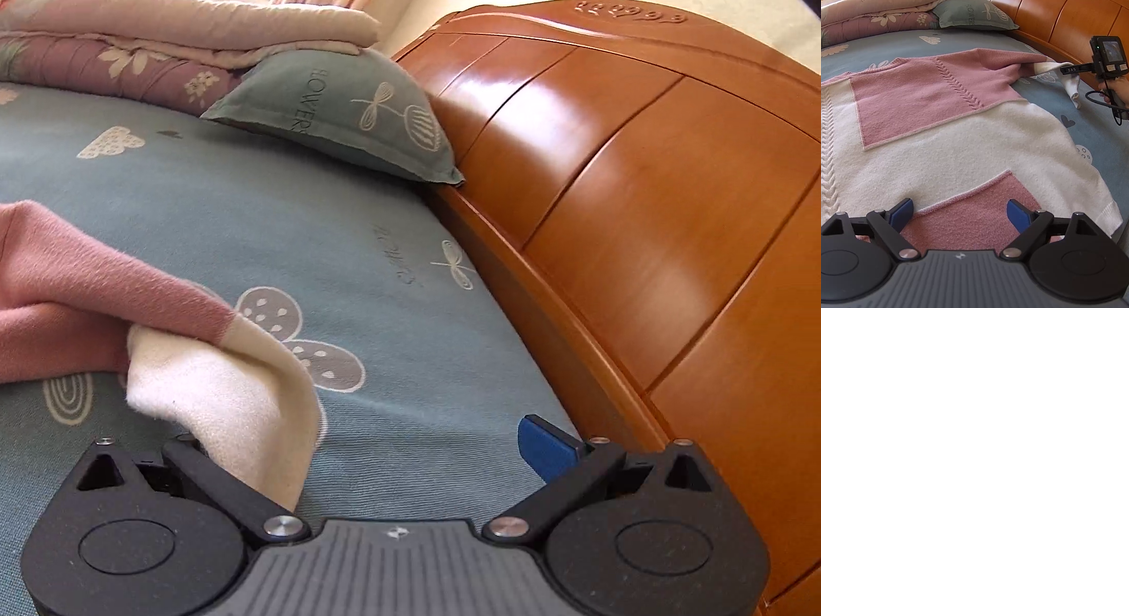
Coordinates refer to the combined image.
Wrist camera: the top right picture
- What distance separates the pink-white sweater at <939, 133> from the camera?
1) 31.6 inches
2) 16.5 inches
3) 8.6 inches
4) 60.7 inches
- 3)
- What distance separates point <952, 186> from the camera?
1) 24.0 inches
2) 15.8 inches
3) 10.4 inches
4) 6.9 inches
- 4)
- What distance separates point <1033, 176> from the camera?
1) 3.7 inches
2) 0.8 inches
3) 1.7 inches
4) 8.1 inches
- 4)
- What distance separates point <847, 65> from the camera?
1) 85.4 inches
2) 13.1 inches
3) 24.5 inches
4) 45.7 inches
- 2)
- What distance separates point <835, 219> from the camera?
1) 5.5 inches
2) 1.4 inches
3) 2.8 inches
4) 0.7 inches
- 3)
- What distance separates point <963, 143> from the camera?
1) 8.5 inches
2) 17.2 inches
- 1)
